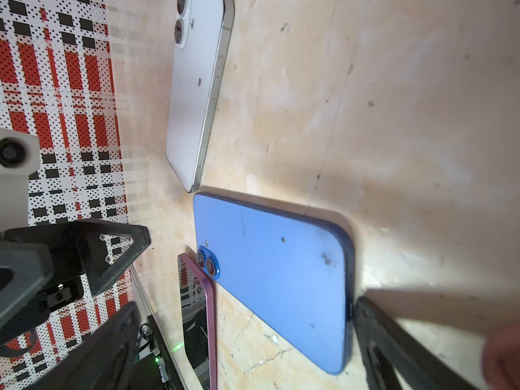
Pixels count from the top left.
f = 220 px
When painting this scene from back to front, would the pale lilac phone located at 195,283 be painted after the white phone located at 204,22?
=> no
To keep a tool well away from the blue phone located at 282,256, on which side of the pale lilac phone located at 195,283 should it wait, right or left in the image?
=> left
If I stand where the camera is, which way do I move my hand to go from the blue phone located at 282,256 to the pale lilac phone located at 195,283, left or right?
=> left
